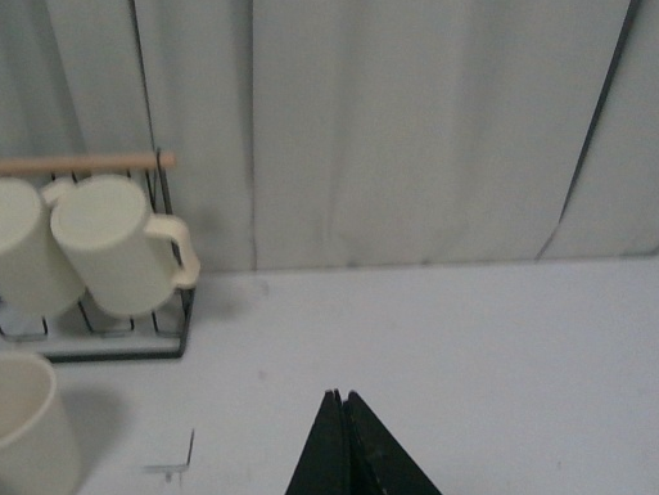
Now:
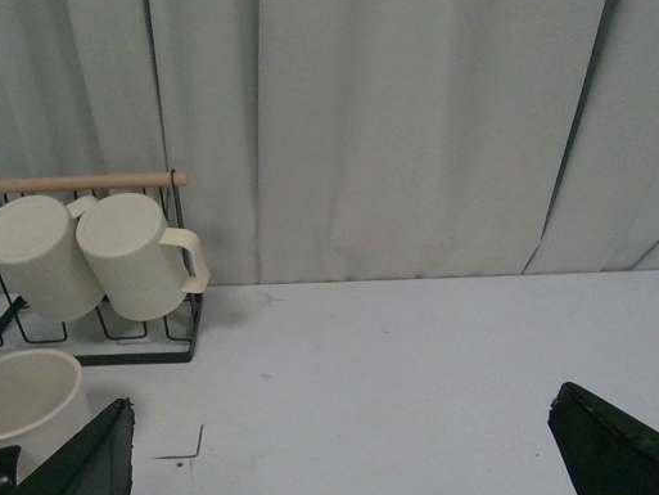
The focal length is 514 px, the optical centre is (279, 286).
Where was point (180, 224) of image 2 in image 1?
[167, 209]
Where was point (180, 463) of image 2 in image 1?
[169, 475]
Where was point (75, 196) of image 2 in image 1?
[52, 177]
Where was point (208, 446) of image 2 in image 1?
[200, 455]
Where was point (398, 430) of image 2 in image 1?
[407, 436]
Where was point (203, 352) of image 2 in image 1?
[195, 348]
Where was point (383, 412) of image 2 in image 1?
[390, 415]
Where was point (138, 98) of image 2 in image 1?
[119, 69]
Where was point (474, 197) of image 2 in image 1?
[488, 178]
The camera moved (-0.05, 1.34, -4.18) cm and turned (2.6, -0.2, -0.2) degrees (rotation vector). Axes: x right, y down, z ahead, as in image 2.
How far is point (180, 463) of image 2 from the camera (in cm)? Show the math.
Same point in image 1: (169, 475)
Lens distortion: small
Without the rotation = (169, 475) rotated by (-2.6, 0.2, 0.2) degrees = (168, 501)
Shift in y = 501 - 463 = 38 px
Pixels from centre = 501 - 286 = 215 px
Depth = (focal length × move down - pixels from centre × move ahead) / shift = (514 × 1.34 - 215 × (-4.18)) / 38 = (688.76 - (-898.7)) / 38 = 1587.46 / 38 = 41.8 cm
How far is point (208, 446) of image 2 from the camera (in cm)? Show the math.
Same point in image 1: (200, 455)
Lens distortion: small
Without the rotation = (200, 455) rotated by (-2.6, 0.2, 0.2) degrees = (200, 481)
Shift in y = 481 - 446 = 35 px
Pixels from centre = 481 - 286 = 195 px
Depth = (focal length × move down - pixels from centre × move ahead) / shift = (514 × 1.34 - 195 × (-4.18)) / 35 = (688.76 - (-815.1)) / 35 = 1503.86 / 35 = 43.0 cm
